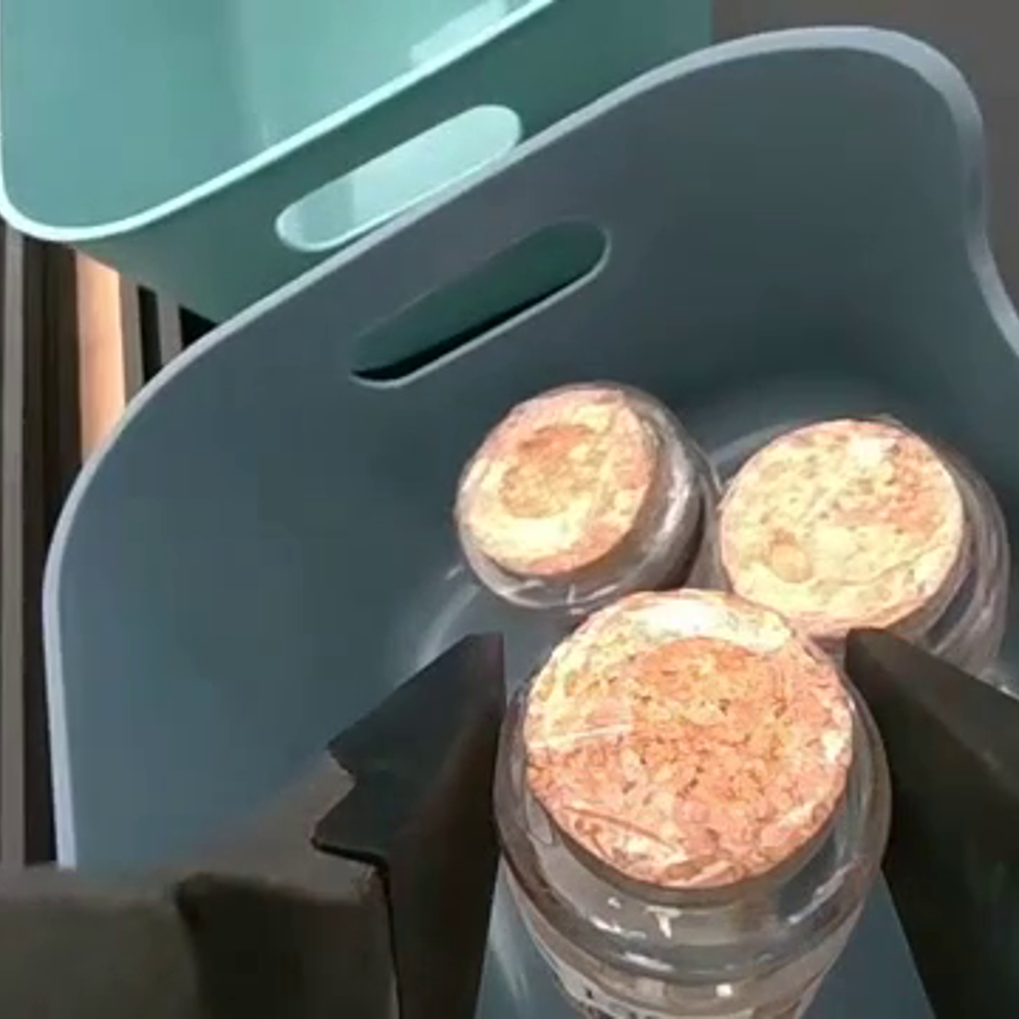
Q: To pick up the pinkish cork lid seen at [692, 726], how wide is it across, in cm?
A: 3.0 centimeters.
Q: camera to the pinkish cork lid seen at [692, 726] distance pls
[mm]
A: 85 millimeters.
